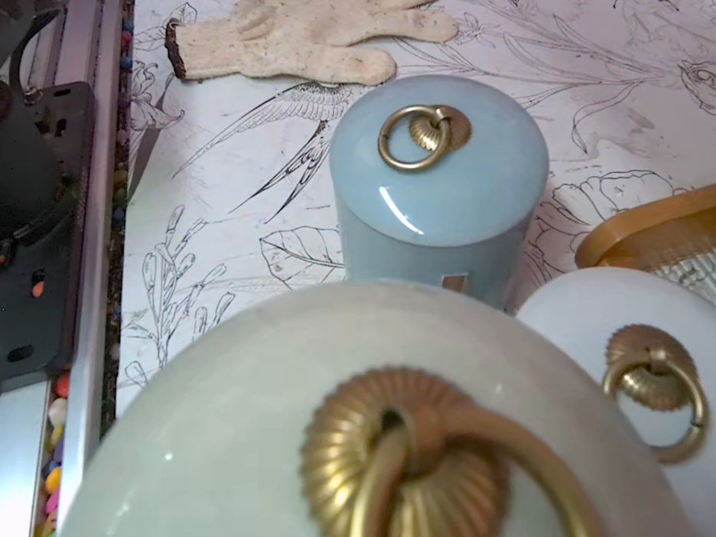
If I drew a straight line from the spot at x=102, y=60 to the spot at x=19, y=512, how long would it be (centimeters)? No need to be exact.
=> around 29 cm
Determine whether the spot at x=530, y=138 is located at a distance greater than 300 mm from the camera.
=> no
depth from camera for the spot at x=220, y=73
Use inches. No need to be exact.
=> around 14 in
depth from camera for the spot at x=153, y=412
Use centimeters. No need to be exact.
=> around 7 cm
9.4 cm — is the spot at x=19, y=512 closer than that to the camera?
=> no
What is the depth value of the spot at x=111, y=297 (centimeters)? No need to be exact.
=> around 28 cm
